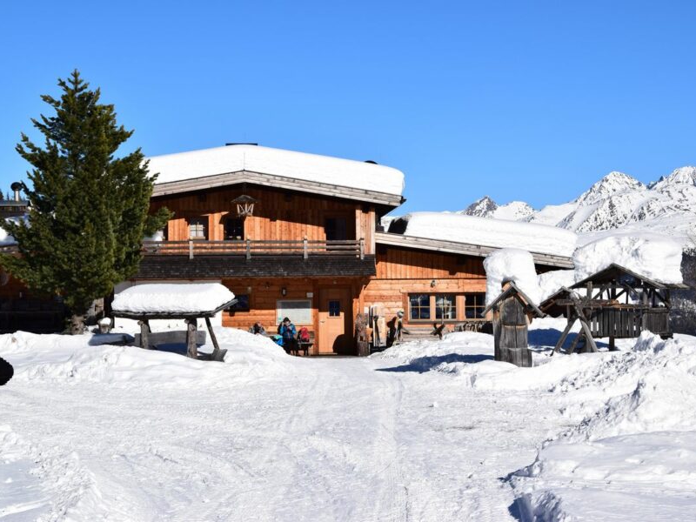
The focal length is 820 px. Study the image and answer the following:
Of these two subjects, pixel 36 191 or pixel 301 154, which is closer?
pixel 36 191

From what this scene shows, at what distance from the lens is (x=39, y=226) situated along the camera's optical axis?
24.1 meters

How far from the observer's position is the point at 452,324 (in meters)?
29.7

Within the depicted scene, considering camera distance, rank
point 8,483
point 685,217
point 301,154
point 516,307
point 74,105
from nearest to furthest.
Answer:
point 8,483
point 516,307
point 74,105
point 301,154
point 685,217

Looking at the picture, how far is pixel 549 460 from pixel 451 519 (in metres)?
1.77

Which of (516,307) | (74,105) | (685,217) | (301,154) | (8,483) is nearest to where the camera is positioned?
(8,483)

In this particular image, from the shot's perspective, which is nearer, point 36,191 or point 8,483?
point 8,483

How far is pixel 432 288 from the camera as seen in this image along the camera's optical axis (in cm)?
3011

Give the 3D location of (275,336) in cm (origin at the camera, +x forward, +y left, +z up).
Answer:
(2806, 248, -257)

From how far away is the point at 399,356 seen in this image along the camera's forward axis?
25.1m

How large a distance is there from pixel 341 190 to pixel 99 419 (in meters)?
17.7

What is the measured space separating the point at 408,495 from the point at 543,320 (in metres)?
21.0

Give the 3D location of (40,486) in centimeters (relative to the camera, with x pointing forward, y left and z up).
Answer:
(824, 307, -225)

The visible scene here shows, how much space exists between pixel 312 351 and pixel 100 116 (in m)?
10.8

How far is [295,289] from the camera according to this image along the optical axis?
29.5 metres

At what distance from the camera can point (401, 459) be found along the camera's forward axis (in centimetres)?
983

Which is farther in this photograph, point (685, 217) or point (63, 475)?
point (685, 217)

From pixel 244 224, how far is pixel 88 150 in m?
7.03

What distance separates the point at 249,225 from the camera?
3047 centimetres

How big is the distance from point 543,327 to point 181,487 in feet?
67.3

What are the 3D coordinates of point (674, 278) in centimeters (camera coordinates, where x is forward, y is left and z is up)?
(2319, -930, -51)

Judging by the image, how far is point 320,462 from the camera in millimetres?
9804

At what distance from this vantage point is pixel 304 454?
1028 centimetres
